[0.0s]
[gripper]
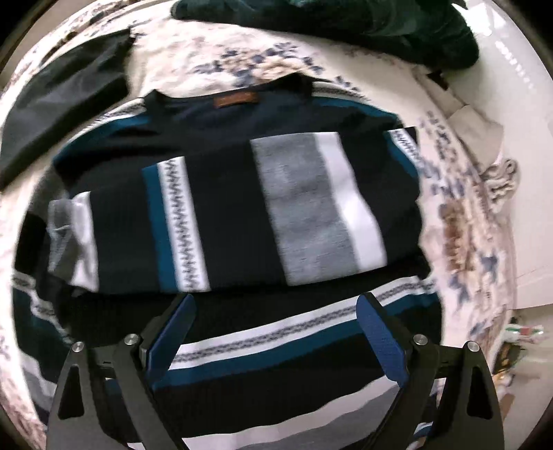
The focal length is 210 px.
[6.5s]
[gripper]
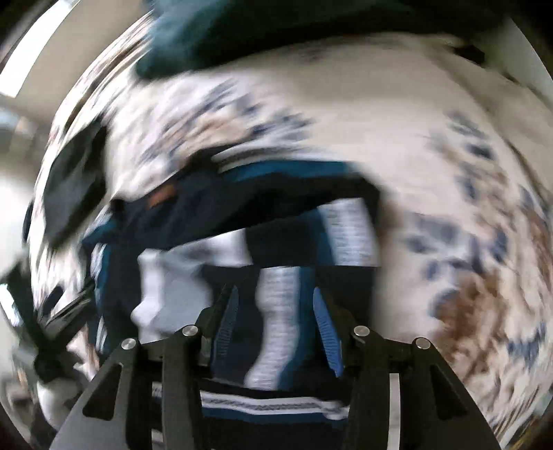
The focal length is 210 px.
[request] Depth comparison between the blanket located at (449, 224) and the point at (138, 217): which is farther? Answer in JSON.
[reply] {"answer": "point at (138, 217)"}
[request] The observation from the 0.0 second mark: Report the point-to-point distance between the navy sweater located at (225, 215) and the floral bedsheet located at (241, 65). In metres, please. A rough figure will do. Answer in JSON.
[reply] {"answer_m": 0.24}
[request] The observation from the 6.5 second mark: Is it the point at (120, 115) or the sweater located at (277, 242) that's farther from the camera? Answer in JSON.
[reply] {"answer": "point at (120, 115)"}
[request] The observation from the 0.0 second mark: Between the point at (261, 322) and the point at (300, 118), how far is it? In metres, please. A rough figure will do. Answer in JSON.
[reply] {"answer_m": 0.24}
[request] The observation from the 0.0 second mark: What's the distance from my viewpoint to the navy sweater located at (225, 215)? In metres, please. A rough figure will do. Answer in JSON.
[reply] {"answer_m": 0.19}
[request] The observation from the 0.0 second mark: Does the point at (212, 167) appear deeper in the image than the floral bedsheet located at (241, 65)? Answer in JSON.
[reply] {"answer": false}
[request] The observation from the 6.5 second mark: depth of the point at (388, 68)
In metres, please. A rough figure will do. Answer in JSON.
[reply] {"answer_m": 0.21}
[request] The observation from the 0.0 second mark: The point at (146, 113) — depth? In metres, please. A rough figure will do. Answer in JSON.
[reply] {"answer_m": 0.19}
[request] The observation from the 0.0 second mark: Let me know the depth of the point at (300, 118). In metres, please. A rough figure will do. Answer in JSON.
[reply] {"answer_m": 0.24}
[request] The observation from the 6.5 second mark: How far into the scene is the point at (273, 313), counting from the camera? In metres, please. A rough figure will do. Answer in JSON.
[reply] {"answer_m": 0.18}
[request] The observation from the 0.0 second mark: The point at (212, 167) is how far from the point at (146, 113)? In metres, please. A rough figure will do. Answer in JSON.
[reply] {"answer_m": 0.12}
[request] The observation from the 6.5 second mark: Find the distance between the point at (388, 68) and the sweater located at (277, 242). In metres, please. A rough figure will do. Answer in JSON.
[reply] {"answer_m": 0.30}
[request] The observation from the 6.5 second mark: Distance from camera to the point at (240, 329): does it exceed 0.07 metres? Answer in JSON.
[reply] {"answer": true}
